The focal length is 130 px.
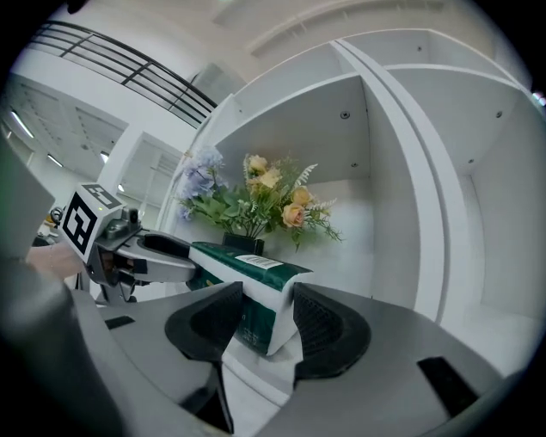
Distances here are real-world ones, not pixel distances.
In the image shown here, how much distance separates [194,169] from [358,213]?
0.361 metres

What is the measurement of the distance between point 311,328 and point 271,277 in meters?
0.050

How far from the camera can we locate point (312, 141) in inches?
8.49

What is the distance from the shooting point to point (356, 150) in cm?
20.9

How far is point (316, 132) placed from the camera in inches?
7.72

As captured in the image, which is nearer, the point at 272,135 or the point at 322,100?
the point at 322,100

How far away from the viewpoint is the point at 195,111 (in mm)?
1596

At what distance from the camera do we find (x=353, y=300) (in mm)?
66

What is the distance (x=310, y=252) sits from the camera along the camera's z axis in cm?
30.9

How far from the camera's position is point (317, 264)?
0.292m

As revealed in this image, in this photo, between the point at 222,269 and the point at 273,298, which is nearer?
the point at 273,298

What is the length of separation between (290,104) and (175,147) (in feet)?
6.066

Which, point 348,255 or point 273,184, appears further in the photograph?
point 348,255

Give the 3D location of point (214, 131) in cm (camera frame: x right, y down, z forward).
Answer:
(-18.6, -27.7, 34.6)

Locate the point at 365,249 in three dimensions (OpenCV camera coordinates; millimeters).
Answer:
(198, 66, 242)

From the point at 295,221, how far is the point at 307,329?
0.144 meters

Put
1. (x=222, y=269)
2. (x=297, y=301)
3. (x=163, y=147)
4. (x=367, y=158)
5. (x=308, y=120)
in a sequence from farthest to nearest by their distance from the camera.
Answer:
(x=163, y=147) > (x=367, y=158) > (x=308, y=120) > (x=222, y=269) > (x=297, y=301)

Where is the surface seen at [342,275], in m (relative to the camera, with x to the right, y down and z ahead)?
(0.153, 0.127, 0.254)

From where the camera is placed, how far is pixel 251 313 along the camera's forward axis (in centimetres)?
10.2

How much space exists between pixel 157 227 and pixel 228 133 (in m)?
0.450

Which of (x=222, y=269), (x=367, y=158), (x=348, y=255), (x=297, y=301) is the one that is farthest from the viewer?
(x=348, y=255)

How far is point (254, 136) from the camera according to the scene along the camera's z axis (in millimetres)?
228

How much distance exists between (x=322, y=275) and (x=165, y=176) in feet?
10.460
